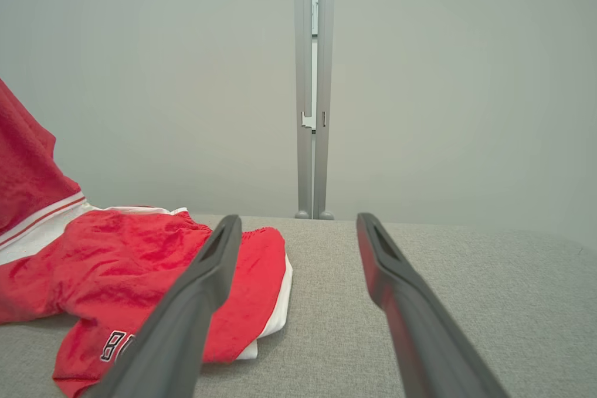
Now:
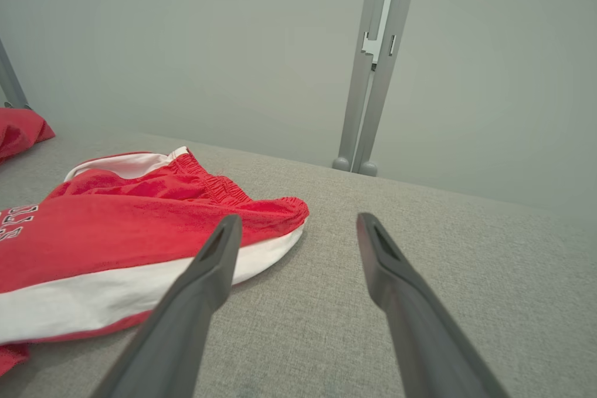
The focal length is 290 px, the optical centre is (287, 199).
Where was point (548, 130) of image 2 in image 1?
[457, 166]
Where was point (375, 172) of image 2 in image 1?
[332, 218]
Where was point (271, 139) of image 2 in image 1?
[239, 204]
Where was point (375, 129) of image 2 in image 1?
[324, 184]
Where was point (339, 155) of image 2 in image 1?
[299, 209]
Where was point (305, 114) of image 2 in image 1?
[265, 178]
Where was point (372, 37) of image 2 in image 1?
[307, 114]
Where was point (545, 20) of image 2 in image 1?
[429, 88]
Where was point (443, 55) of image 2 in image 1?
[363, 121]
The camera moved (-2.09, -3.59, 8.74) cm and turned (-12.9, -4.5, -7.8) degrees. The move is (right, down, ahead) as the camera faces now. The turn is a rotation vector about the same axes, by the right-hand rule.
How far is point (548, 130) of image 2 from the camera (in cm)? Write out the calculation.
Same point in image 1: (457, 166)
Lens distortion: too large to triangulate
Depth by eye: about 52.5 cm
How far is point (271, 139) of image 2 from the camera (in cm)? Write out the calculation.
Same point in image 1: (239, 204)
Lens distortion: small
Without the rotation = (239, 204) rotated by (12.9, 4.5, 7.8) degrees = (266, 133)
Disparity in y = 133 - 139 = -6 px, too small to triangulate
Depth by eye: about 71.0 cm
